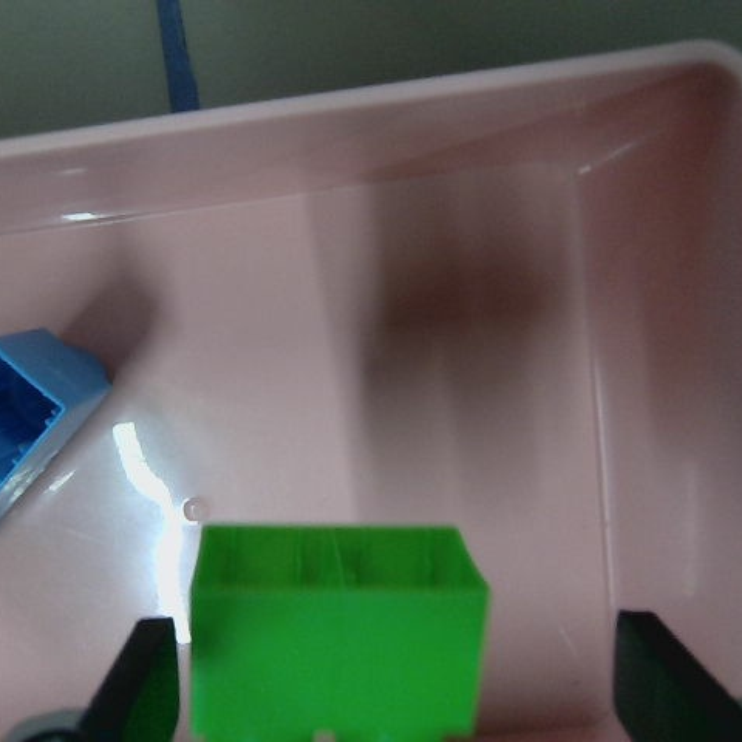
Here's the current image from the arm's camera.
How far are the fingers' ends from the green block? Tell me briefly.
2.1 cm away.
